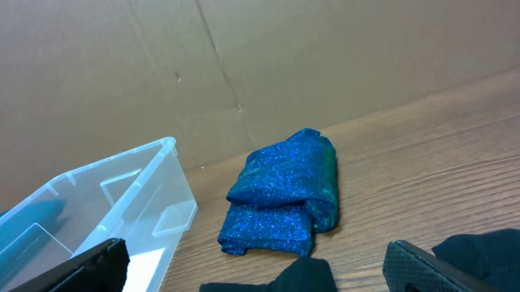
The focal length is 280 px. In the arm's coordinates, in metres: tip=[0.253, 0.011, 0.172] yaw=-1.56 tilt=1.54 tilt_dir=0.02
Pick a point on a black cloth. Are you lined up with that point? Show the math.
Black cloth: pixel (491, 255)
Going straight down, the gripper lands: below the picture
Error right in the picture: about 0.153 m
Error up in the picture: about 0.108 m
Picture right, in the arm's axes = (cos(yaw), sin(yaw)) = (cos(-1.56), sin(-1.56)) = (0.011, -1.000)
Picture up, in the arm's axes = (-sin(yaw), cos(yaw)) = (1.000, 0.011)
Move = error right * picture right + error up * picture up = 0.153 * (0.011, -1.000) + 0.108 * (1.000, 0.011) = (0.110, -0.152) m
Target = tip + move = (0.253, 0.011) + (0.110, -0.152) = (0.363, -0.141) m
Distance to move = sqrt(0.110^2 + (-0.152)^2) = 0.188 m
Lined up (within 0.02 m)? 0.188 >= 0.02, so no
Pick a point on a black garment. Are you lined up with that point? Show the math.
Black garment: pixel (303, 287)
Going straight down, the gripper lands: below the picture
Error right in the picture: about -0.016 m
Error up in the picture: about 0.116 m
Picture right, in the arm's axes = (cos(yaw), sin(yaw)) = (cos(-1.56), sin(-1.56)) = (0.011, -1.000)
Picture up, in the arm's axes = (-sin(yaw), cos(yaw)) = (1.000, 0.011)
Move = error right * picture right + error up * picture up = -0.016 * (0.011, -1.000) + 0.116 * (1.000, 0.011) = (0.116, 0.017) m
Target = tip + move = (0.253, 0.011) + (0.116, 0.017) = (0.369, 0.028) m
Distance to move = sqrt(0.116^2 + 0.017^2) = 0.117 m
Lined up (within 0.02 m)? 0.117 >= 0.02, so no
